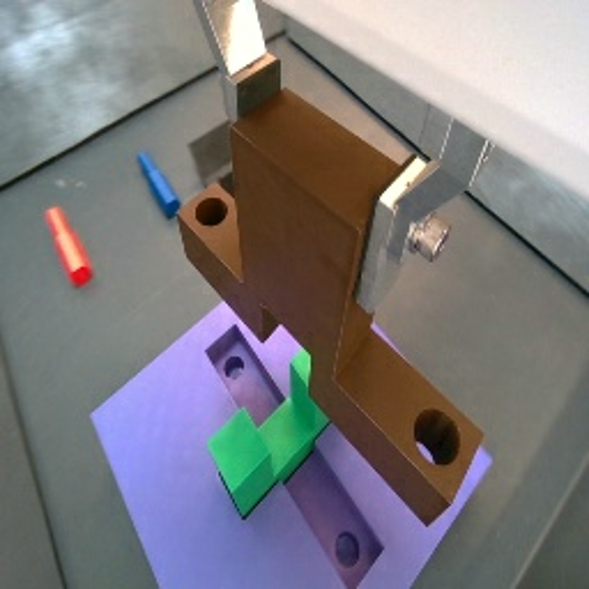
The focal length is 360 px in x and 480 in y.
Operator: Can you tell how far the surface at column 233, row 222 is from the camera?
Robot: The camera sees the surface at column 233, row 222 at a depth of 23.2 cm.
Operator: Find the distance between the surface at column 118, row 433 and the surface at column 330, row 178.
Robot: The Euclidean distance from the surface at column 118, row 433 to the surface at column 330, row 178 measures 24.7 cm.
Operator: distance from camera to the surface at column 118, row 433?
Robot: As far as I can tell, the surface at column 118, row 433 is 29.0 cm from the camera.
